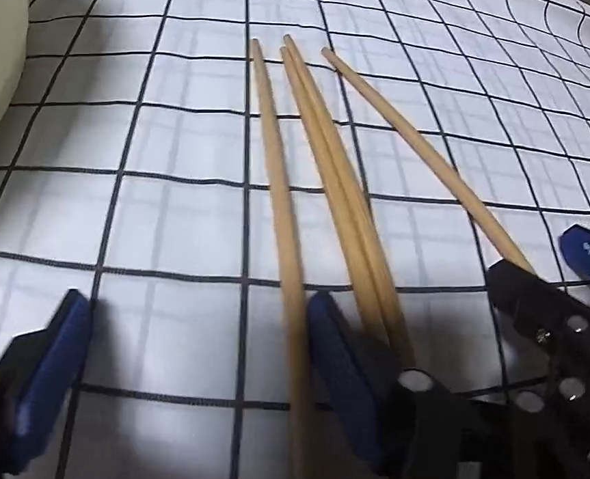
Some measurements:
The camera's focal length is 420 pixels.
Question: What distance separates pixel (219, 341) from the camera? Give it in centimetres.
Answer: The camera is 12.1 centimetres from pixel (219, 341).

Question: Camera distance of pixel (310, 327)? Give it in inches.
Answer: I'd estimate 4.8 inches.

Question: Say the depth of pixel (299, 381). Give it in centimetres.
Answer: Estimated at 12.0 centimetres.

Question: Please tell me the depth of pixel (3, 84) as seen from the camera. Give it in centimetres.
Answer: Maybe 12.8 centimetres.

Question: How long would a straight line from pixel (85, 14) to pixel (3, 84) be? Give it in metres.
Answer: About 0.097 metres.

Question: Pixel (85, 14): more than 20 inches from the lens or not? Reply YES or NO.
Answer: NO

